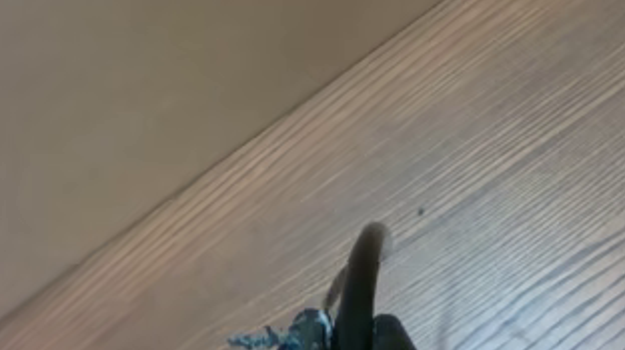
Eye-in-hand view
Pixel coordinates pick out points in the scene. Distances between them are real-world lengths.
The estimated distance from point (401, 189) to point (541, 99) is 14.1 cm.
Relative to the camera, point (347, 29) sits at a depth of 57.1 cm.
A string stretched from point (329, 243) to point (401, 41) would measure 19.9 cm.
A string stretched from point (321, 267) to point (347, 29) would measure 20.9 cm.
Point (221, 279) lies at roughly 59.9 cm from the camera.
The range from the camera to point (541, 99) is 53.1 cm.
